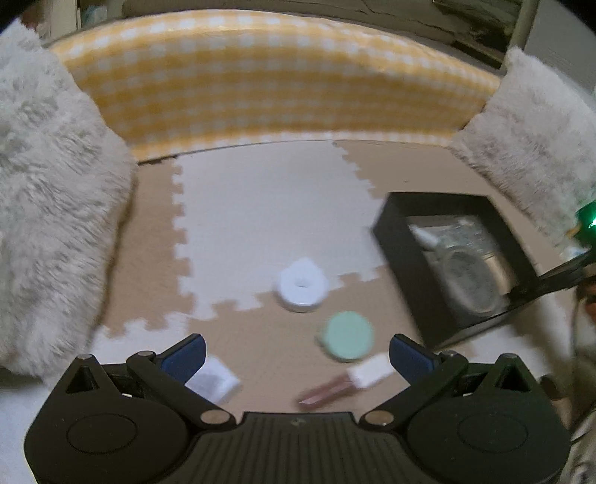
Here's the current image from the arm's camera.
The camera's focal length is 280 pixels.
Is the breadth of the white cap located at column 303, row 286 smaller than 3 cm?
no
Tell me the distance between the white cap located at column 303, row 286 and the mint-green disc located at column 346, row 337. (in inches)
2.6 in
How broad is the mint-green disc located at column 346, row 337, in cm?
5.0 cm
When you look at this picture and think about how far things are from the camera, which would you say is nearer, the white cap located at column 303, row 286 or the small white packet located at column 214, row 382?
the small white packet
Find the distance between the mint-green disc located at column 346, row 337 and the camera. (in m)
0.259 m
